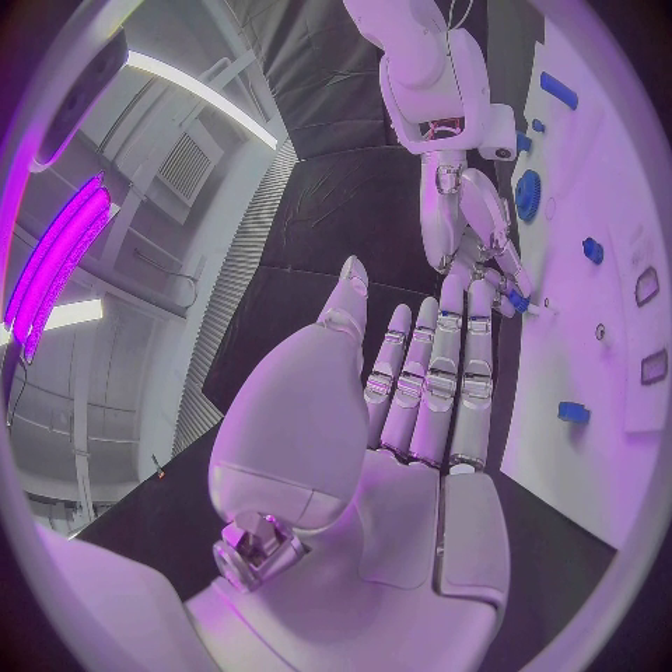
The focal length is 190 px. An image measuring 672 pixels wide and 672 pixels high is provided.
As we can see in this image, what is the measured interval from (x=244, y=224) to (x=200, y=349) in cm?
84.7

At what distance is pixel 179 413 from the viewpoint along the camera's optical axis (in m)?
1.163

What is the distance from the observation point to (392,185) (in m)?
0.852

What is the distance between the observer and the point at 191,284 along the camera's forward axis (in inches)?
52.87

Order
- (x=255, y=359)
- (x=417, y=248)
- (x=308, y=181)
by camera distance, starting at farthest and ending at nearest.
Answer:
1. (x=308, y=181)
2. (x=255, y=359)
3. (x=417, y=248)

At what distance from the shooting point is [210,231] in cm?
139.5

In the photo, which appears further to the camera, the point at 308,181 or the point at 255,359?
the point at 308,181

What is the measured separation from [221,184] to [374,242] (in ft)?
5.749

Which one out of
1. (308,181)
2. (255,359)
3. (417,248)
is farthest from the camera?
(308,181)

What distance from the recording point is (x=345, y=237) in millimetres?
882

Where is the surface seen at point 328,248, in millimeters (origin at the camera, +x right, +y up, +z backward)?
(-53, 361, -905)

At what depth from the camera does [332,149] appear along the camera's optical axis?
104.9 centimetres

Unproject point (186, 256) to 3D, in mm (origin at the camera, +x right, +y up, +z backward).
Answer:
(-1434, 619, -1389)

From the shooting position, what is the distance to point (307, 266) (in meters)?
0.931

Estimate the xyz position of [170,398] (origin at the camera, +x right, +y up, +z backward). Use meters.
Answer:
(-1.434, -0.405, -1.204)

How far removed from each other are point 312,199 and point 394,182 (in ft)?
1.579

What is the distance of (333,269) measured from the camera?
86.9cm

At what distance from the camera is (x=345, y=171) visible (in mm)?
987

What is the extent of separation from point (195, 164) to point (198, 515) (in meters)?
2.191

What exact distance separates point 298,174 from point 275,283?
28.04 inches

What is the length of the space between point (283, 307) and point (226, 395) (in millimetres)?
492

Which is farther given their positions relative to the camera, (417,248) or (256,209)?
(256,209)

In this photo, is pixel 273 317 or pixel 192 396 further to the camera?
pixel 192 396
